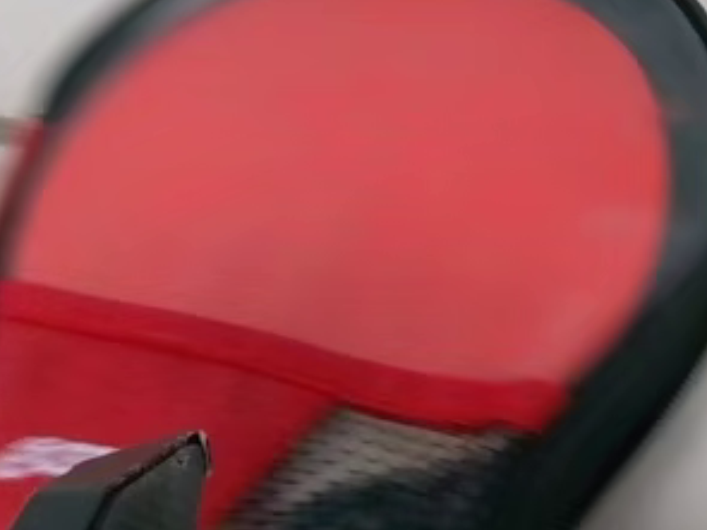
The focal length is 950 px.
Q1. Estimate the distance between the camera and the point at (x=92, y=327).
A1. about 21.5 centimetres

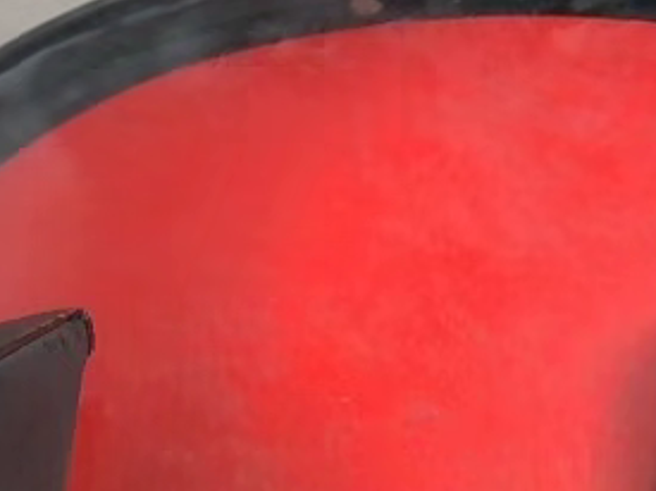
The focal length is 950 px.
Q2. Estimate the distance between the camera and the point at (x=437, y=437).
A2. about 10.6 centimetres

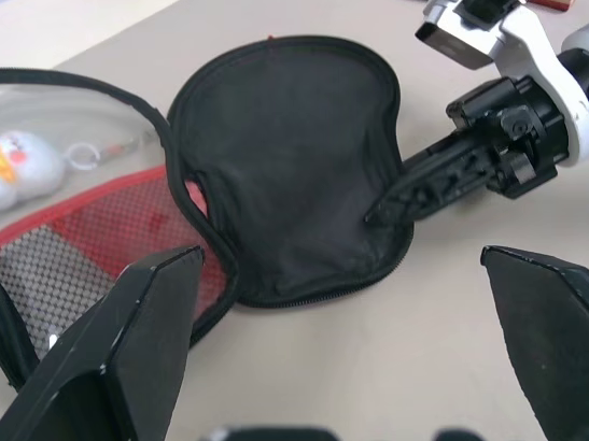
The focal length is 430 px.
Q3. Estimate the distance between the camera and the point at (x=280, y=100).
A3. about 33.3 centimetres

